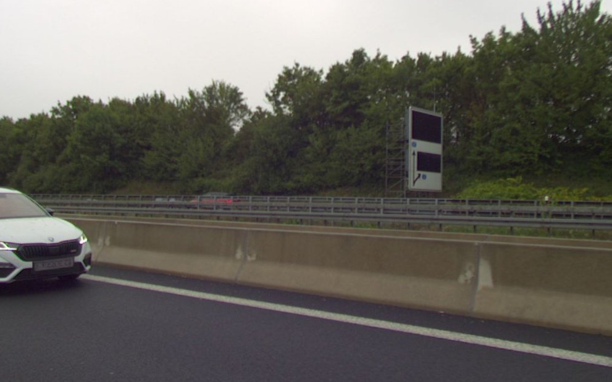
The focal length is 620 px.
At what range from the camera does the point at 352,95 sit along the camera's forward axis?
55654 mm

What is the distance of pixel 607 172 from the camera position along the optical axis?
139 feet

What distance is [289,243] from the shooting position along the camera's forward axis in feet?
28.5

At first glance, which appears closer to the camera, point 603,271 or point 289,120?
point 603,271

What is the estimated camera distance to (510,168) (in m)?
46.4

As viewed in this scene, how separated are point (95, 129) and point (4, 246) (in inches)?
2468

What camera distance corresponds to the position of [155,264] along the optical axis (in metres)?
10.1

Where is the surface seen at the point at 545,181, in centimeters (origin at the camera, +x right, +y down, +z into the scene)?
(1651, -70, 4444)

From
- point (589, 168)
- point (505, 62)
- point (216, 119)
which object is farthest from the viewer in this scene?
point (216, 119)

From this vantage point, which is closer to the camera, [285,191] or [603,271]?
[603,271]

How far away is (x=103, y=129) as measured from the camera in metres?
69.1

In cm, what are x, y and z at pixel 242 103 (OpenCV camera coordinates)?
(-713, -945, 6813)

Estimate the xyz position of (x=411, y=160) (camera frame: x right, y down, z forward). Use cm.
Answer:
(719, -206, 4335)

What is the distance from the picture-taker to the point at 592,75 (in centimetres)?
4290

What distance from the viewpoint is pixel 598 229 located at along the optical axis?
20.8 metres

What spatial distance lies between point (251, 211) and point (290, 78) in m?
30.9

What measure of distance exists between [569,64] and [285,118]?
25.5m

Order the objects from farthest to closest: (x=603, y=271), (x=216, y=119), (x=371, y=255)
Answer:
(x=216, y=119)
(x=371, y=255)
(x=603, y=271)

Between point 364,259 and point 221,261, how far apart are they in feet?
8.23

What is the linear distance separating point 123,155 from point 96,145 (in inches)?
160

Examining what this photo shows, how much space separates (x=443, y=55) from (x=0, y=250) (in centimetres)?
4767

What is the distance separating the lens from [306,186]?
53.7m

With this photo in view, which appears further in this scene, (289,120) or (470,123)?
(289,120)
